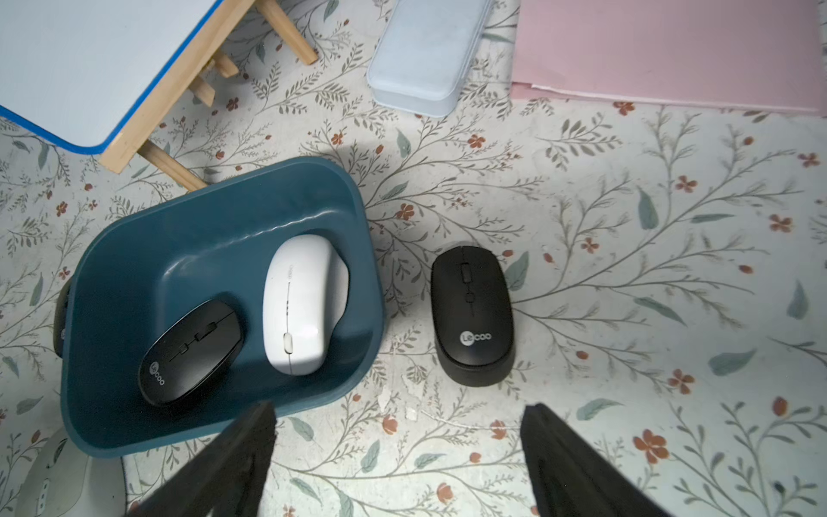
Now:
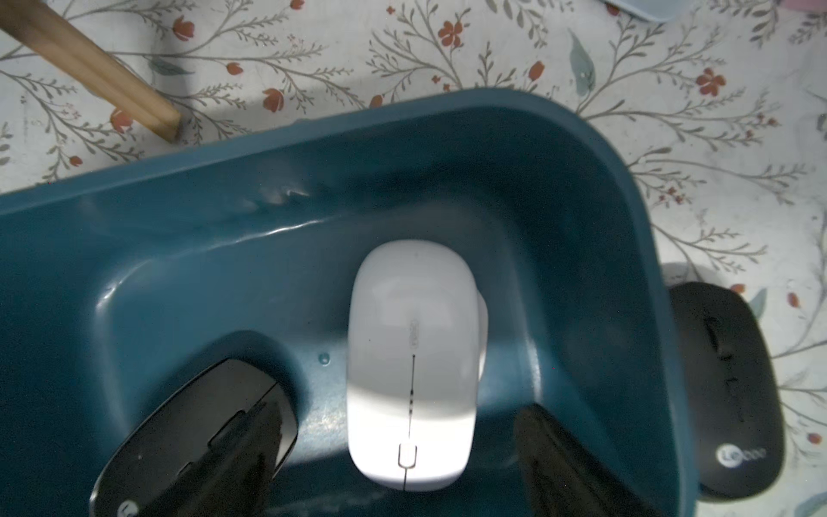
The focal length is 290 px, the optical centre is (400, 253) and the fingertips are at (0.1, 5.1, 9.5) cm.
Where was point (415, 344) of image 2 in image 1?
[290, 276]
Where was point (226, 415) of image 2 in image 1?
[206, 323]
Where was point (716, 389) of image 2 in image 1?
[460, 300]
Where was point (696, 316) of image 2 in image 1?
[456, 262]
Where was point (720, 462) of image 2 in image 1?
[462, 343]
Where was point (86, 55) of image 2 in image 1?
[177, 169]
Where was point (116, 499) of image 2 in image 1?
[151, 361]
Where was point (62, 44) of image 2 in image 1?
[168, 165]
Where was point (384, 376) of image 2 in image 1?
[275, 294]
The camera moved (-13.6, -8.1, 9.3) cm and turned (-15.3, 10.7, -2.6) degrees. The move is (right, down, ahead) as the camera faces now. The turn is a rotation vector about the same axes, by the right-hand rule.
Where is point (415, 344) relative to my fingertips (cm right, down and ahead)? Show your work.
Match in image 1: (290, 276)
Lens distortion: small
Without the rotation = (290, 276) rotated by (15.3, -10.7, 2.6) degrees = (220, 189)
Shift in x = 220 - 415 = -195 px
Pixels from centre = 220 - 400 = -180 px
Depth = (focal length * move right - pixels from centre * move ahead) / shift = (290 * (-13.6) - (-180) * 9.3) / (-195) = (-3944 - (-1674)) / (-195) = -2270 / (-195) = 11.6 cm
Right of the camera: about 0.6 cm
Down from the camera: about 3.4 cm
Offset = (right, down, depth) - fingertips = (0.6, 3.4, 11.6) - (0.1, 5.1, 9.5) = (0.5, -1.7, 2.1) cm
Between the fingers? no
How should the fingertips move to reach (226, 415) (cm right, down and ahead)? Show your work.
Match in image 1: (206, 323)
Lens distortion: small
Without the rotation = (206, 323) rotated by (15.3, -10.7, 2.6) degrees = (121, 238)
Shift in y = 238 - 415 = -177 px
Pixels from centre = 238 - 253 = -15 px
Depth = (focal length * move down - pixels from centre * move ahead) / shift = (290 * (-8.1) - (-15) * 9.3) / (-177) = (-2349 - (-139.5)) / (-177) = -2209.5 / (-177) = 12.5 cm
Right of the camera: about -7.5 cm
Down from the camera: about 6.5 cm
Offset = (right, down, depth) - fingertips = (-7.5, 6.5, 12.5) - (0.1, 5.1, 9.5) = (-7.6, 1.4, 3.0) cm
Between the fingers? no
